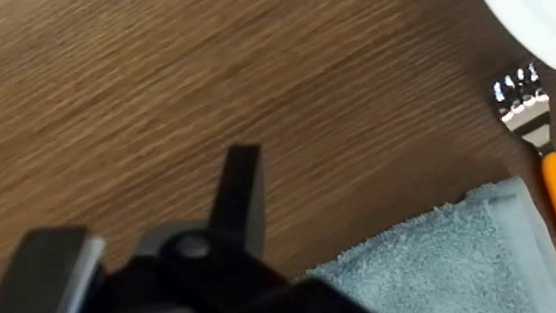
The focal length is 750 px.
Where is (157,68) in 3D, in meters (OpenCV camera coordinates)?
(-0.058, -0.043, 0.364)

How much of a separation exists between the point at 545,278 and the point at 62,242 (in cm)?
32.2

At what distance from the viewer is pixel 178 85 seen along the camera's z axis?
14.45 inches

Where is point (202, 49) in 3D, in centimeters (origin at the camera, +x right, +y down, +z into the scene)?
(-3.6, -5.2, 36.3)

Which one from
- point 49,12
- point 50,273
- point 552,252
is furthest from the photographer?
point 552,252

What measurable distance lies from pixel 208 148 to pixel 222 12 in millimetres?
68

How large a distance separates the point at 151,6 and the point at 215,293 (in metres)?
0.270

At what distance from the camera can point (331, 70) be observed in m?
0.371

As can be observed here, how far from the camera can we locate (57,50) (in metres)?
0.357

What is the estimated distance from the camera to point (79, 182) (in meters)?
0.377

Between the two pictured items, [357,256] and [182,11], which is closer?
[182,11]

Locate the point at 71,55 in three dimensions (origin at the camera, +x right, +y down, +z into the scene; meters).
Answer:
(-0.097, -0.048, 0.359)

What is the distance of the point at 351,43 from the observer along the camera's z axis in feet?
1.207

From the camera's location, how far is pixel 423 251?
1.222 ft

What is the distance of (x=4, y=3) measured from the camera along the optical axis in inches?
13.76

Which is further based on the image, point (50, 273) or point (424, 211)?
point (424, 211)

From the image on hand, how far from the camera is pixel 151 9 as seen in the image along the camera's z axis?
35.6 cm

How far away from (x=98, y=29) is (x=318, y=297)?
286 millimetres

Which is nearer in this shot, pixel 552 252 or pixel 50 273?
pixel 50 273

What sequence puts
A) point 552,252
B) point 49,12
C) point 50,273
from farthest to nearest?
point 552,252
point 49,12
point 50,273

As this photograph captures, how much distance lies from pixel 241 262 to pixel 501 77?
11.72 inches

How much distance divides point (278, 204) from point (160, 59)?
0.095 m

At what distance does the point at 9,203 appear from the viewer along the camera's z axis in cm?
37.7
